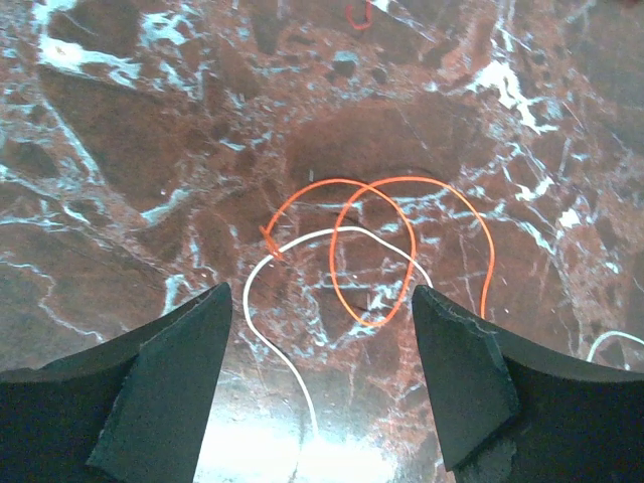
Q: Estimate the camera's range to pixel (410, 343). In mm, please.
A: About 280 mm
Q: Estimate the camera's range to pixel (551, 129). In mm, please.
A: About 330 mm
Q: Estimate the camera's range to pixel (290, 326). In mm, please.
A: About 253 mm
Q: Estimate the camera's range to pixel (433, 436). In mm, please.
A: About 284 mm
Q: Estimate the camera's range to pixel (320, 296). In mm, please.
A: About 260 mm
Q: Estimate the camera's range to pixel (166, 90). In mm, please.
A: About 234 mm
